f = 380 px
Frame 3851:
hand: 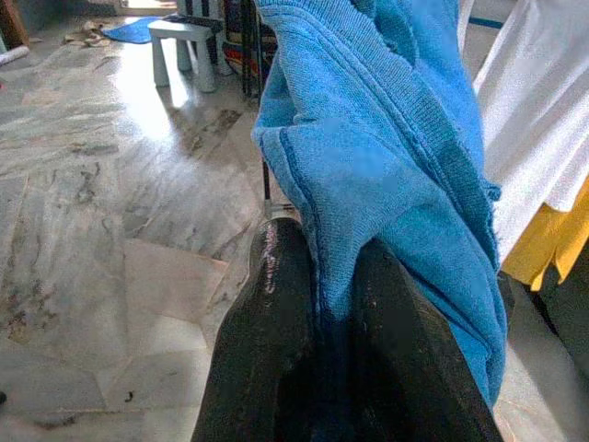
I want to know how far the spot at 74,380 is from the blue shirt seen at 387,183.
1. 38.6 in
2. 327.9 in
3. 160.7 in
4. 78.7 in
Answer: 1
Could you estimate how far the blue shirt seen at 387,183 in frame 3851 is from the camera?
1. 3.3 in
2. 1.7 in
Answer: 1
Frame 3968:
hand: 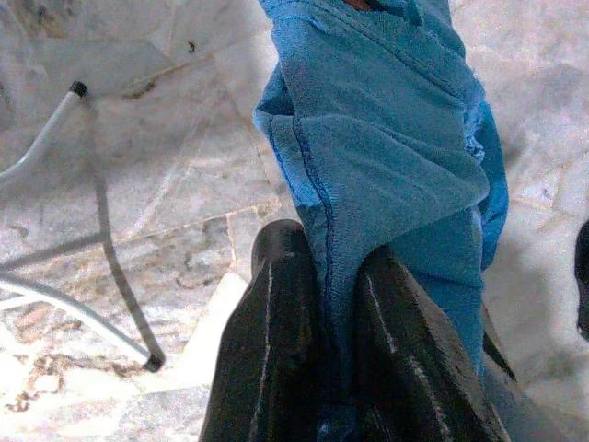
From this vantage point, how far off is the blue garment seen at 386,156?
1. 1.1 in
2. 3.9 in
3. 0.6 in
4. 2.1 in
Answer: 2
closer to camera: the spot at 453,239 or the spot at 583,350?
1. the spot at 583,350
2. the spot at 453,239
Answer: 2
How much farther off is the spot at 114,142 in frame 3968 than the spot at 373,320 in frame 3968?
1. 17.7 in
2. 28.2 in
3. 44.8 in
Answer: 2
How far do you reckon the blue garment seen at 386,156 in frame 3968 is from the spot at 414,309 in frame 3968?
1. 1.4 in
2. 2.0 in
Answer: 2
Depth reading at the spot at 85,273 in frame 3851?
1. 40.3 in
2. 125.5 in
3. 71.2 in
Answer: 1
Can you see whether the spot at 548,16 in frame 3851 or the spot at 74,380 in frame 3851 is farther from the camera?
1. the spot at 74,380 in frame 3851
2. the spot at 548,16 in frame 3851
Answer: 1
